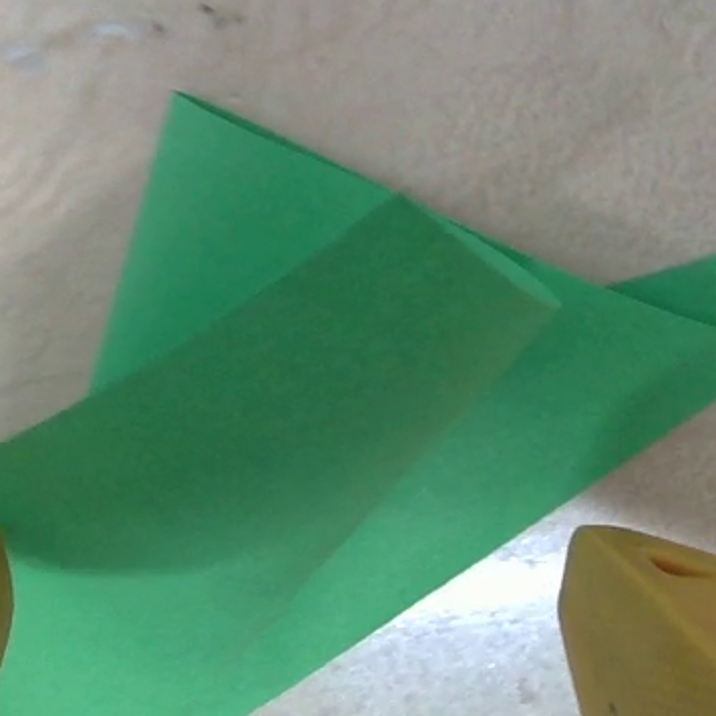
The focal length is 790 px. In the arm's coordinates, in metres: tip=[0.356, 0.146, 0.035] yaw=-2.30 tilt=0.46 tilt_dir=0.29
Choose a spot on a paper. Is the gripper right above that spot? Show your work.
Paper: pixel (306, 383)
Going straight down, the gripper lands at: (341, 488)
Offset right in the picture ≈ -0.005 m
Offset up in the picture ≈ 0.016 m
Picture right, in the arm's axes = (cos(yaw), sin(yaw)) = (cos(-2.30), sin(-2.30)) = (-0.666, -0.746)
Picture up, in the arm's axes = (-sin(yaw), cos(yaw)) = (0.746, -0.666)
Move = offset right × picture right + offset up × picture up = -0.005 × (-0.666, -0.746) + 0.016 × (0.746, -0.666) = (0.015, -0.007) m
New position = tip + move = (0.356, 0.146) + (0.015, -0.007) = (0.371, 0.139) m
Length of the move = √(0.015² + (-0.007)²) = 0.017 m
Lined up (within 0.02 m)? 0.017 < 0.02, so yes
